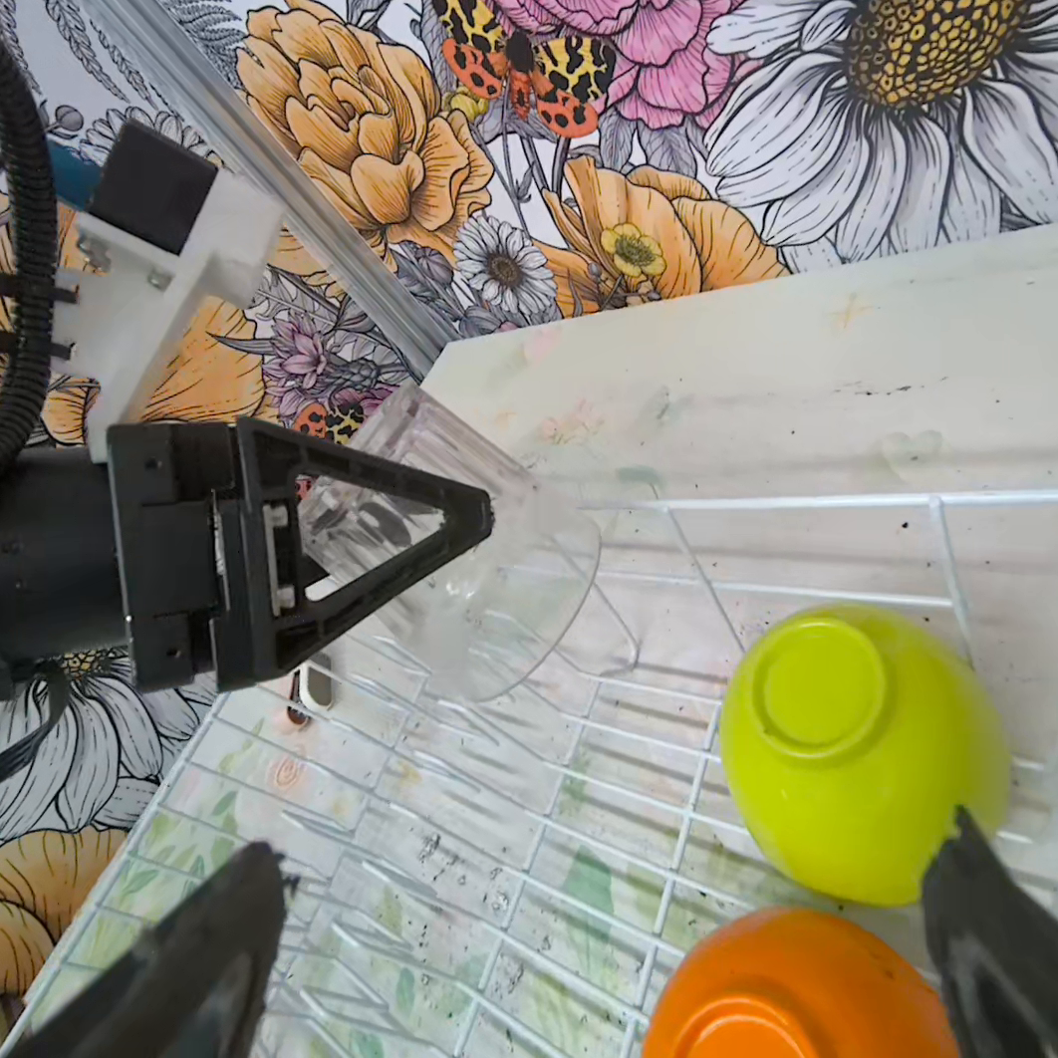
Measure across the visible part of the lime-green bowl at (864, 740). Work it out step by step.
Actual span ~ 10.0 cm
Edges: (757, 841), (961, 659)
Span in pixels = sqrt((961 - 757)**2 + (841 - 659)**2) = 273 px
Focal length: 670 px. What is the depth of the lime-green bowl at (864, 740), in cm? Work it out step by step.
Depth = focal length * actual span / span in pixels = 670 * 10.0 / 273 = 24.5 cm
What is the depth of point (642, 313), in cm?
62.9
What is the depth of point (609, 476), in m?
0.52
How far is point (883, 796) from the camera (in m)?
0.23
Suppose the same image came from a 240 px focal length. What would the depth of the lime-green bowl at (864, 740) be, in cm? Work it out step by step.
Depth = focal length * actual span / span in pixels = 240 * 10.0 / 273 = 8.8 cm
